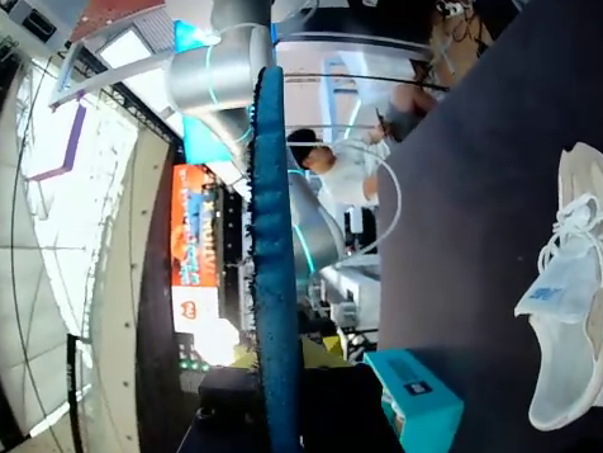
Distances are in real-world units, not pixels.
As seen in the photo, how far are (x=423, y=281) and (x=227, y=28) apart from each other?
73.0cm

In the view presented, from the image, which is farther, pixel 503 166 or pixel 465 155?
pixel 465 155

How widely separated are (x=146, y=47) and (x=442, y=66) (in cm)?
293.9

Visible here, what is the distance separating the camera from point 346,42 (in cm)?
154.2

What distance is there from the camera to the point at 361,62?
5.681 feet

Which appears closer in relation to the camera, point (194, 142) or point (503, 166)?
point (503, 166)

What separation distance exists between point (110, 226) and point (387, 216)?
5.357 m

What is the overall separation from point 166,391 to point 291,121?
649.8 cm

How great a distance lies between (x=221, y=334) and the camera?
495.4 cm

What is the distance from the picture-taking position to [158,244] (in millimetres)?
5603

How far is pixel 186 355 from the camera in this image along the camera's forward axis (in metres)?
5.414

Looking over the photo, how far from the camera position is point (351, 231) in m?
3.674

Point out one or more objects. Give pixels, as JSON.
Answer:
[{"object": "insole", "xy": [270, 308]}]

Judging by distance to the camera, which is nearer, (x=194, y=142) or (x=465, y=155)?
(x=465, y=155)

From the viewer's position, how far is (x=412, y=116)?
1.231m

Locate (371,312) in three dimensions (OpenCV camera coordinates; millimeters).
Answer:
(715, 862, 2545)

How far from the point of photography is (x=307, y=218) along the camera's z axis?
1.794ft

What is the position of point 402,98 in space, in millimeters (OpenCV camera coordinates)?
(531, -672, 1223)
